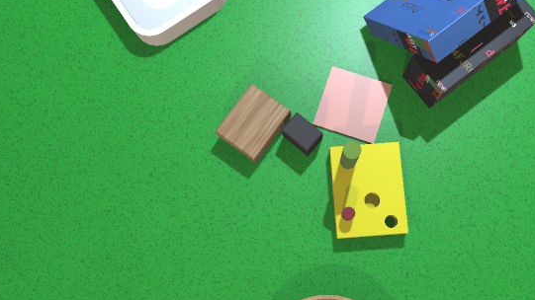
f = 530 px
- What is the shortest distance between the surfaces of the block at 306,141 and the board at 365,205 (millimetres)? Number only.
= 11
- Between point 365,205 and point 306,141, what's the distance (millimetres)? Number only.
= 72
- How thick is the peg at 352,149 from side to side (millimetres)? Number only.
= 14
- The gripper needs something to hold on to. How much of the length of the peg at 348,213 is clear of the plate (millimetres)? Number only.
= 14
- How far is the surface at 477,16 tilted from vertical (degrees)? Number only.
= 48
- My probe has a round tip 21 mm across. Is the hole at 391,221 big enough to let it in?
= No.
